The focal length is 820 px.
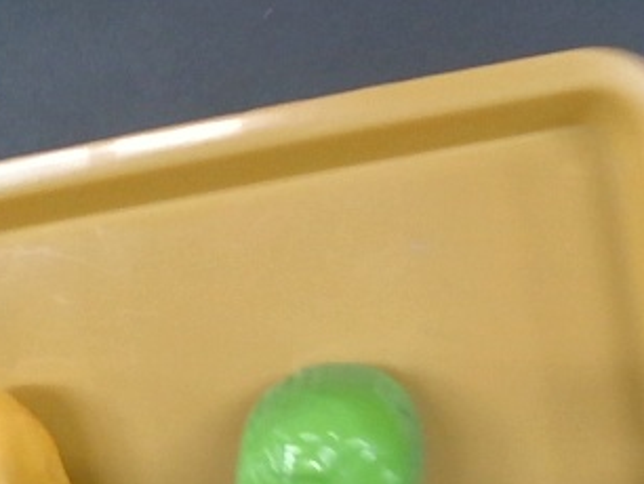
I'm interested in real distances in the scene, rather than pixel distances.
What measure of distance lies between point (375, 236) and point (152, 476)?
13.8 centimetres

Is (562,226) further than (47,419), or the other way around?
(47,419)

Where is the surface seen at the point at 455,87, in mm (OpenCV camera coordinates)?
(49, -56, 303)

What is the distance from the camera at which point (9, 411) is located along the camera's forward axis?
31.5 cm

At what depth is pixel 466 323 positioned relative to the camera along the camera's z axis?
1.071 feet

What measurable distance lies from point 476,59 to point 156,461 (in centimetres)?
21.1

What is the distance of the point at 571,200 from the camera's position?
0.322 meters

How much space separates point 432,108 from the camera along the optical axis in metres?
0.304

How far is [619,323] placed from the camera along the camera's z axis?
320mm

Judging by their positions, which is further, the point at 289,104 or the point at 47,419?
the point at 47,419

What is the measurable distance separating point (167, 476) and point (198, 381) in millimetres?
43

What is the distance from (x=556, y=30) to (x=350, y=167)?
97mm

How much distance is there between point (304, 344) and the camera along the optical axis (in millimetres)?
333

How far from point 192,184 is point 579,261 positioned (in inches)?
6.19

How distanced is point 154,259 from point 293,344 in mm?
67

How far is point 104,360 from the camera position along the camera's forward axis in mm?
342

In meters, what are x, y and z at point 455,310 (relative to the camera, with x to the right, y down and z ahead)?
(0.054, 0.028, 0.327)

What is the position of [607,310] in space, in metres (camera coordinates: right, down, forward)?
(0.114, 0.027, 0.321)

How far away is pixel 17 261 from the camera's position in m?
0.345

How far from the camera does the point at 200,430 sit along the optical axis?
33.8 cm

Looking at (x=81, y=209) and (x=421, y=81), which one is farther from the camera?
(x=81, y=209)
